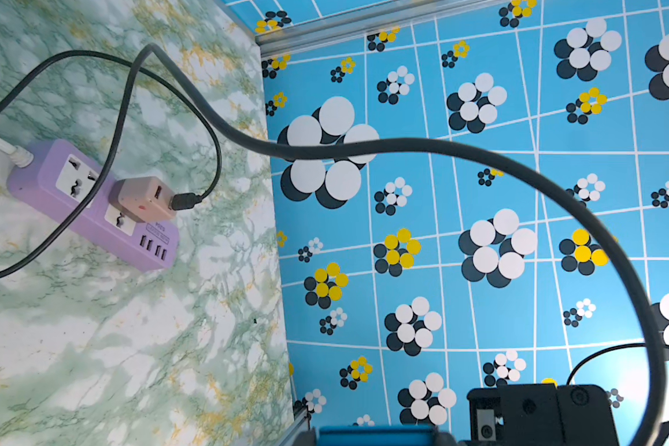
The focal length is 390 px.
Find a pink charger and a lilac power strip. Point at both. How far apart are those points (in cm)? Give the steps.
Pink charger: pixel (145, 199), depth ≈ 35.6 cm
Lilac power strip: pixel (40, 184), depth ≈ 30.5 cm
Offset across the image ≈ 5.4 cm
Depth offset = 35.6 - 30.5 = 5.1 cm
Distance = sqrt(offset across the image^2 + depth offset^2) = sqrt(5.4^2 + 5.1^2) = 7.4 cm
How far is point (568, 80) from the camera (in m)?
0.734
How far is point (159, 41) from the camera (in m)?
0.505
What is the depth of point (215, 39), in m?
0.630
